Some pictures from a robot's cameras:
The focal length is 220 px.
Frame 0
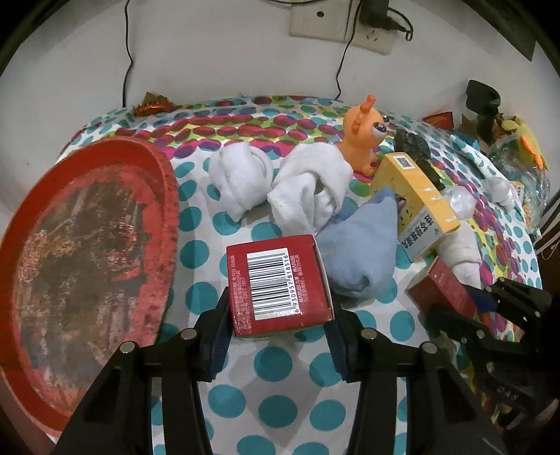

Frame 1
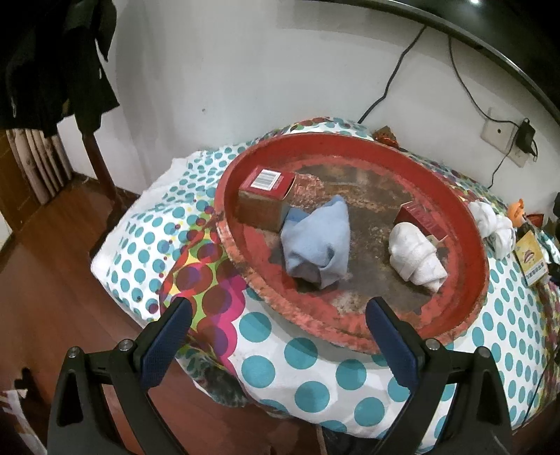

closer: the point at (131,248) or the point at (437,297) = The point at (437,297).
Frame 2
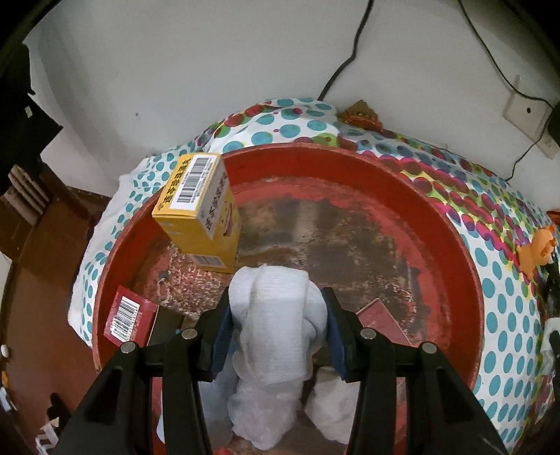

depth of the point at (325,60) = 22.1 centimetres.
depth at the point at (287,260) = 18.2 centimetres.
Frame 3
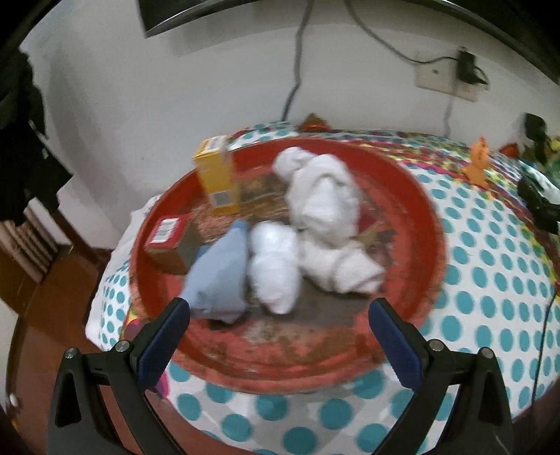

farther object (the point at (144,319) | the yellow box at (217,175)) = The yellow box at (217,175).
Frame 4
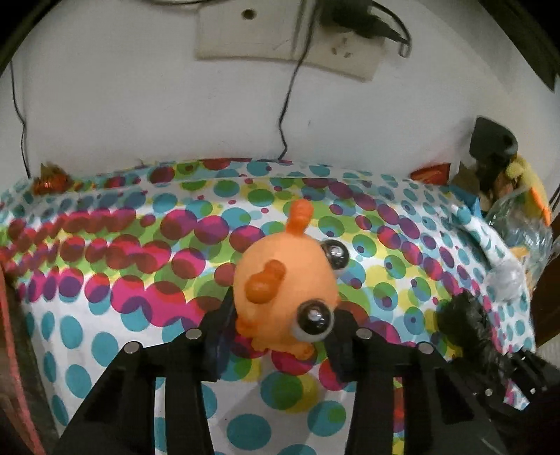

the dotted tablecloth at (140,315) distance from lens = 11.3 centimetres.
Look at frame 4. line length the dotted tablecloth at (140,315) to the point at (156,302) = 1.5 centimetres.
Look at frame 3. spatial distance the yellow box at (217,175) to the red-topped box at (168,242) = 9.0 centimetres.
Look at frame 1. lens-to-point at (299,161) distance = 31.3 centimetres.
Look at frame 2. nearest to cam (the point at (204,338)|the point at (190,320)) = The point at (204,338).
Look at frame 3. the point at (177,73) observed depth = 34.8 centimetres.
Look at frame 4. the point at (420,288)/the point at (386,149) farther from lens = The point at (386,149).
